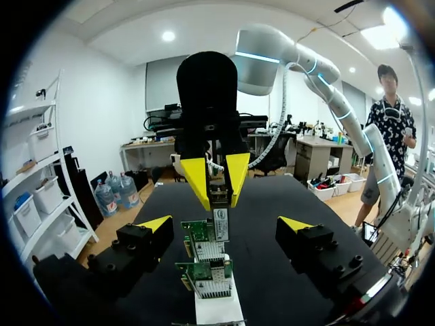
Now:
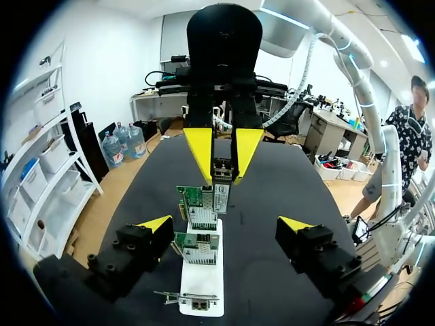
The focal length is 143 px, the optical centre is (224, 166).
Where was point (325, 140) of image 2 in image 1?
[314, 163]
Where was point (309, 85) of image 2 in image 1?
[289, 115]
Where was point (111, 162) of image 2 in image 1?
[105, 211]
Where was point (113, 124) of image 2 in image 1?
[105, 173]
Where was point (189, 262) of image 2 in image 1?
[202, 297]
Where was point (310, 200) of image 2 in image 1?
[311, 219]
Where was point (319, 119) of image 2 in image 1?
[304, 145]
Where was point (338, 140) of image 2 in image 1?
[326, 160]
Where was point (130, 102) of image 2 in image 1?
[120, 151]
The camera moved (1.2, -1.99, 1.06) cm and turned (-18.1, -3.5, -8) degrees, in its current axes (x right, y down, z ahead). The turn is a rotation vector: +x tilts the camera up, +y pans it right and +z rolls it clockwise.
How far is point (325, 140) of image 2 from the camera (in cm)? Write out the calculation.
In image 1: (314, 163)
Lens distortion: too large to triangulate
Estimated depth ≈ 154.5 cm
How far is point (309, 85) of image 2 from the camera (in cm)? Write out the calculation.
In image 1: (289, 115)
Lens distortion: too large to triangulate
Estimated depth ≈ 164.8 cm
